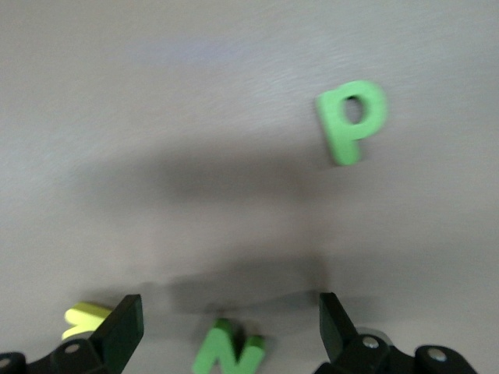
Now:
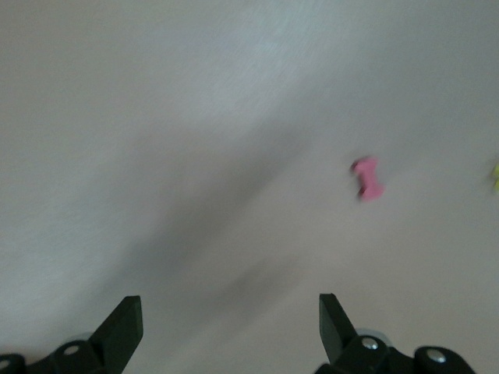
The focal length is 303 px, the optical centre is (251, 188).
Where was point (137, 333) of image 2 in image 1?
on the gripper
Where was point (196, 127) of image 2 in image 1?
out of view
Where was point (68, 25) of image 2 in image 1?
out of view
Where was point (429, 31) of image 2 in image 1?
[17, 34]
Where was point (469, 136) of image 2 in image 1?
[62, 212]
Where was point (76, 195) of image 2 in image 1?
out of view
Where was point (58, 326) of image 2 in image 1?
out of view
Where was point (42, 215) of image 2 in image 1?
out of view
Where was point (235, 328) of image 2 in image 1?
out of view
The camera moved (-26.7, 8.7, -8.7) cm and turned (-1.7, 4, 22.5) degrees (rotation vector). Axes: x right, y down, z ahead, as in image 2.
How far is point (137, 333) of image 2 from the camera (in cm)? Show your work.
Match in image 1: it moves with the camera, so can't triangulate
Estimated depth ~ 14.3 cm
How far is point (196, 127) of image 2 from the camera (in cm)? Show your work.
Match in image 1: out of view, so can't triangulate
Estimated depth ~ 21.9 cm
